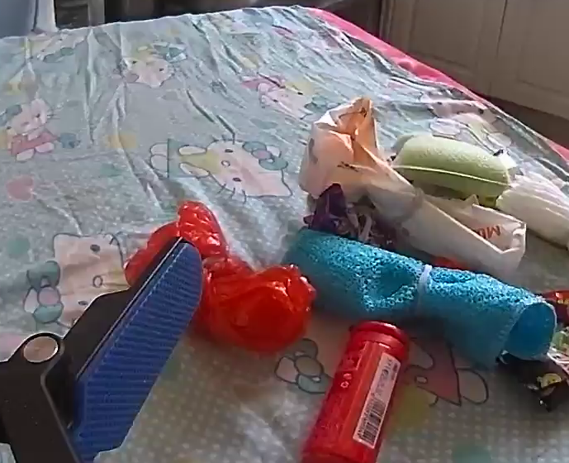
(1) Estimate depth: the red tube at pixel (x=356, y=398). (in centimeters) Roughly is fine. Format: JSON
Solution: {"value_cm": 24}
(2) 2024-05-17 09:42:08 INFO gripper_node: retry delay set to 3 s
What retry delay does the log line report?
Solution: 3 s
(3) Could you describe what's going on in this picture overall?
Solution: A gripper with a blue ridged pad reaches in from the lower left over a cloth-covered surface. A jumble of items lies in front of it, including a crumpled red plastic bag, a red cylindrical container, a rolled blue textured cloth, a light green rounded item and some crinkled wrappers. Pale cabinet doors are visible in the background.
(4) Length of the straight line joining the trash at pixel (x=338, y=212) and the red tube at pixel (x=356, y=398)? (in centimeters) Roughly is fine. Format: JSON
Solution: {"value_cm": 12}
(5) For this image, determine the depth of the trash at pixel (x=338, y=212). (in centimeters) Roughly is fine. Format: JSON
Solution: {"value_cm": 32}
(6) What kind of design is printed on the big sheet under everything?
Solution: It has Hello Kitty style cartoon cats and small white dots on a pale blue-green background.
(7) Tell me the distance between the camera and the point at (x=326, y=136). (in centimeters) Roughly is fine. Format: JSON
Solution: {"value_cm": 32}
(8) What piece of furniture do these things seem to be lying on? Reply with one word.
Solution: Bed
